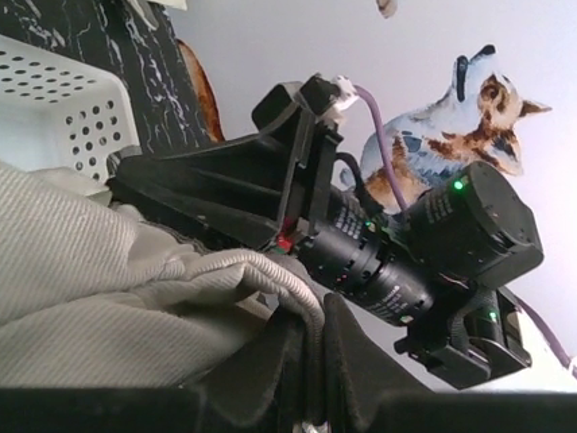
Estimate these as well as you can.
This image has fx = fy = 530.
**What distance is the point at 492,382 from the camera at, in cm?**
36.4 centimeters

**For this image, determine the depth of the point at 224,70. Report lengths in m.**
0.836 meters

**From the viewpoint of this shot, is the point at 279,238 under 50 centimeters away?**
Yes

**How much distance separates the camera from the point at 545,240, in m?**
0.710 meters

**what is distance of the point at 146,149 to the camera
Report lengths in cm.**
63.9 centimeters

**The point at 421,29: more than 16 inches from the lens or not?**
Yes

